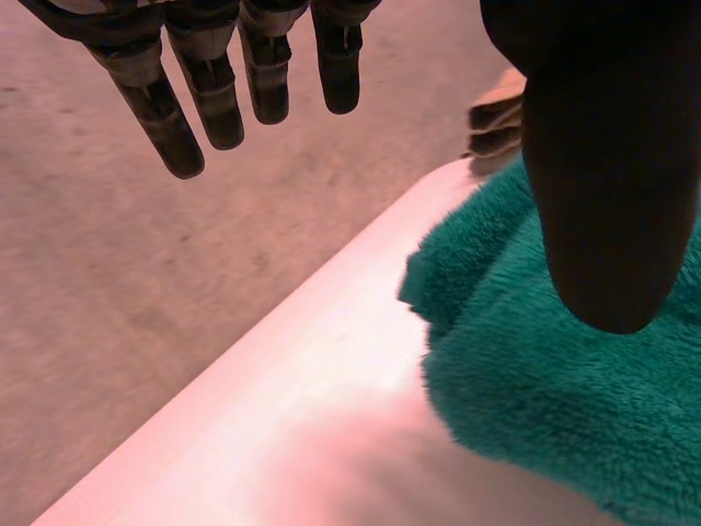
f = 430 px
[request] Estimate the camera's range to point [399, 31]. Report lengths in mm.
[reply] Approximately 900 mm
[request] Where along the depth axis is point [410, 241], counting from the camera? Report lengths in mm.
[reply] Approximately 584 mm
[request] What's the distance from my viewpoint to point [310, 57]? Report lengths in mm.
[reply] Approximately 767 mm
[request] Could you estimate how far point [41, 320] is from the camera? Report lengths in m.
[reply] Approximately 0.512 m
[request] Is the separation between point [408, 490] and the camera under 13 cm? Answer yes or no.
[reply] No
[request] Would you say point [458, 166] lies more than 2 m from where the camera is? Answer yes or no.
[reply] No
